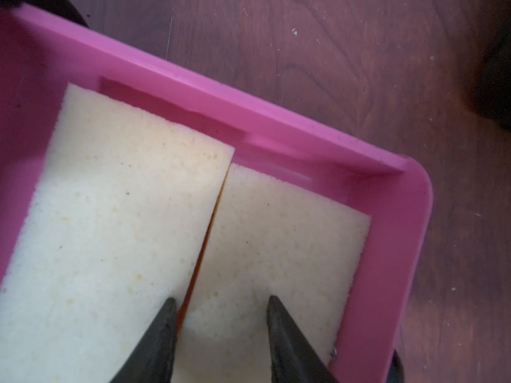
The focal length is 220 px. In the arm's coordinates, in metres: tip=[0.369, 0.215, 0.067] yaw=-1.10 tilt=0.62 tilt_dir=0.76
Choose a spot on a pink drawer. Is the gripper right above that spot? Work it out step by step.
Pink drawer: at (160, 72)
Where the gripper would land: (224, 310)
Gap right in the image ≈ -0.017 m
Gap up in the image ≈ 0.087 m
Image right, in the arm's axes = (cos(yaw), sin(yaw)) = (cos(-1.10), sin(-1.10)) = (0.454, -0.891)
Image up, in the arm's axes = (-sin(yaw), cos(yaw)) = (0.891, 0.454)
Move = gap right × image right + gap up × image up = -0.017 × (0.454, -0.891) + 0.087 × (0.891, 0.454) = (0.070, 0.055) m
Goal = tip + move = (0.369, 0.215) + (0.070, 0.055) = (0.439, 0.270) m
Length of the move = √(0.070² + 0.055²) = 0.089 m
Lined up (within 0.02 m)? 0.089 ≥ 0.02, so no
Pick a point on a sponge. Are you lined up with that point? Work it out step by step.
Sponge: at (286, 232)
Where the gripper would land: (224, 310)
Gap right in the image ≈ 0.028 m
Gap up in the image ≈ 0.033 m
Image right, in the arm's axes = (cos(yaw), sin(yaw)) = (cos(-1.10), sin(-1.10)) = (0.454, -0.891)
Image up, in the arm's axes = (-sin(yaw), cos(yaw)) = (0.891, 0.454)
Move = gap right × image right + gap up × image up = 0.028 × (0.454, -0.891) + 0.033 × (0.891, 0.454) = (0.042, -0.010) m
Goal = tip + move = (0.369, 0.215) + (0.042, -0.010) = (0.411, 0.205) m
Length of the move = √(0.042² + (-0.010)²) = 0.043 m
Lined up (within 0.02 m)? 0.043 ≥ 0.02, so no
